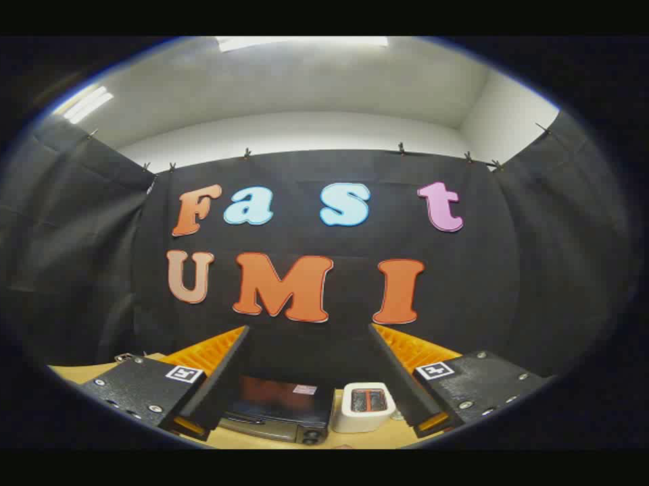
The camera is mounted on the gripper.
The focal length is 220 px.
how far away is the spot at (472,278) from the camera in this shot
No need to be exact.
79 cm
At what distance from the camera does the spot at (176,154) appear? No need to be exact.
190 cm
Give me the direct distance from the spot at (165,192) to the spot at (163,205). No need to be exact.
11 cm
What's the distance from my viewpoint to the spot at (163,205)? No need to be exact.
105 cm
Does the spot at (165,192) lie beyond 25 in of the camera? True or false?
True
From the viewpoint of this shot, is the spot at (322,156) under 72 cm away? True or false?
False
